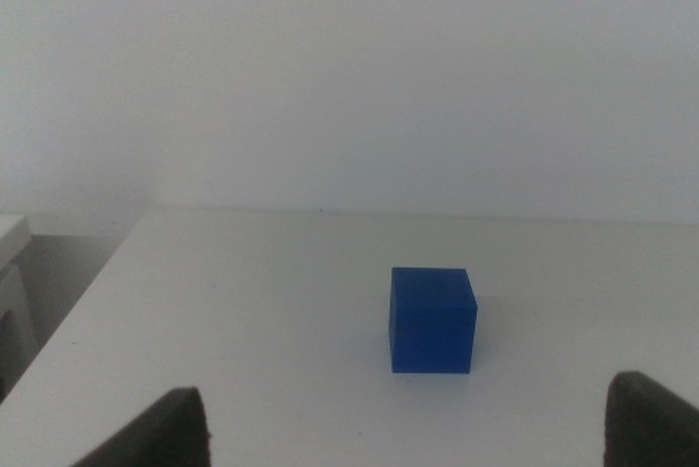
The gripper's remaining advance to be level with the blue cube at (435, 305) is 0.252 metres.
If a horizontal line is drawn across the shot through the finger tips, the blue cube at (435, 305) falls above it.
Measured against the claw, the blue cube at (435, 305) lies right.
